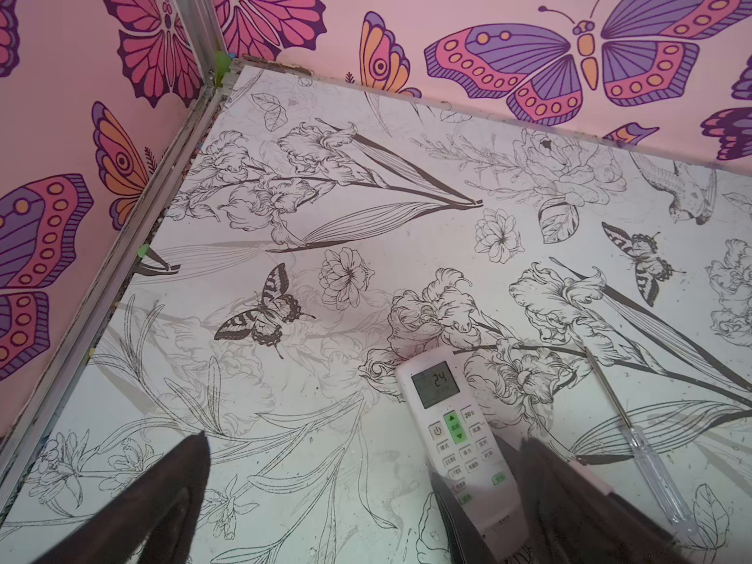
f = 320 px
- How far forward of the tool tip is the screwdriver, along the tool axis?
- around 11.7 centimeters
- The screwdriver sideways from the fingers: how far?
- right 24.0 centimeters
